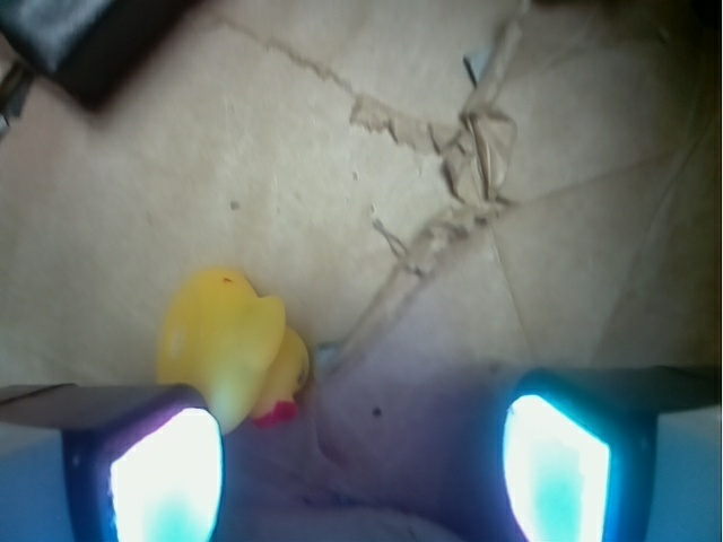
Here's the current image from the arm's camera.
Q1. Any idea how far pixel <182, 75> is from the yellow duck at <232, 344>, in cm? Leave out the unit.
A1. 7.6

Q2. How far is pixel <201, 296> from where the picture was taken, in cm? Leave out the unit.
A2. 8.7

Q3. Pixel <109, 278> is how far from pixel <645, 283>, in cm? Leave out the unit.
A3. 14.8

